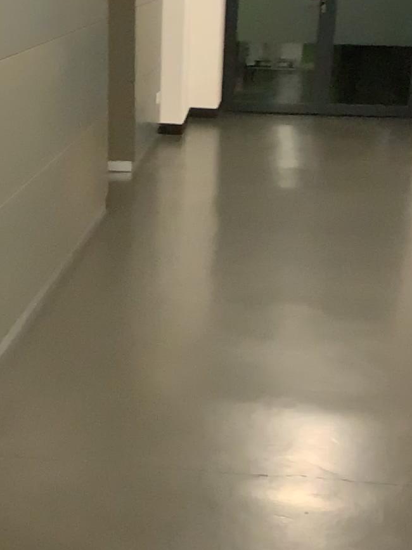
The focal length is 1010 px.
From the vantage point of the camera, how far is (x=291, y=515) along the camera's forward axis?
9.27 ft

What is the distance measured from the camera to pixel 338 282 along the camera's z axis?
191 inches

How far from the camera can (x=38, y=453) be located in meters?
3.12

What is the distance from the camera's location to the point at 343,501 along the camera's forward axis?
9.53 feet

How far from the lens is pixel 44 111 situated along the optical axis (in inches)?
168

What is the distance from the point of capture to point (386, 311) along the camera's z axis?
447cm

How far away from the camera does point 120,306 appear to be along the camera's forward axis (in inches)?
175

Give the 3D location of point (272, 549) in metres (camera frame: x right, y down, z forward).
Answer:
(0.18, 0.73, 2.66)

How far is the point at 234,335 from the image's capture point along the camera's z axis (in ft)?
13.6

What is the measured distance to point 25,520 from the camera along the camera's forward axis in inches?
108
